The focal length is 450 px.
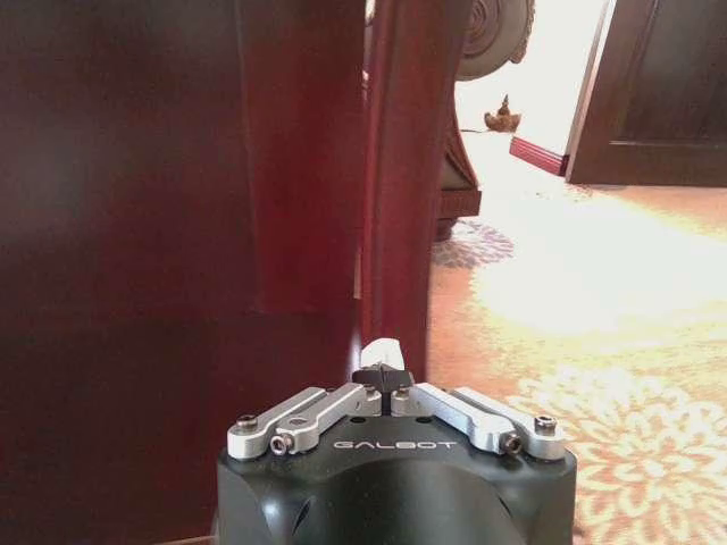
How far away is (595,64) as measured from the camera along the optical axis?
160.8cm

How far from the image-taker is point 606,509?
0.59m

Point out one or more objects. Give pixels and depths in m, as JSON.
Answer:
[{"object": "dark wooden table leg", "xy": [398, 170], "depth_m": 0.397}]

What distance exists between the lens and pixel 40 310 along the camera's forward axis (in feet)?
2.47

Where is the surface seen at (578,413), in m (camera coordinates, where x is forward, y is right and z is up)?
(0.729, 0.362, -0.229)

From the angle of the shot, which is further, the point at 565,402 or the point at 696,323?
the point at 696,323

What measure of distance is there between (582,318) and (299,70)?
2.528 ft

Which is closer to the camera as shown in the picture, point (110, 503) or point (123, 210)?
point (110, 503)

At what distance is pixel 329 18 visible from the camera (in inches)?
25.39

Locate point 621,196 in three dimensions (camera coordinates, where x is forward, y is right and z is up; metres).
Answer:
(1.698, 1.009, 0.302)

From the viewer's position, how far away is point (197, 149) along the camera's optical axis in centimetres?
69.5

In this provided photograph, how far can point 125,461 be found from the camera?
570 millimetres

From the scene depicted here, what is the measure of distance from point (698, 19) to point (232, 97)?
1.73m

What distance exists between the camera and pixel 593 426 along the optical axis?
709 millimetres

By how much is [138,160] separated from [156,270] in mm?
190

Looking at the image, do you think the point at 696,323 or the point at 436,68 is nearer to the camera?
the point at 436,68

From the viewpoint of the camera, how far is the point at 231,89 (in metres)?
0.66

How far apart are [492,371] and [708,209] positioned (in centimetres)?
137.3
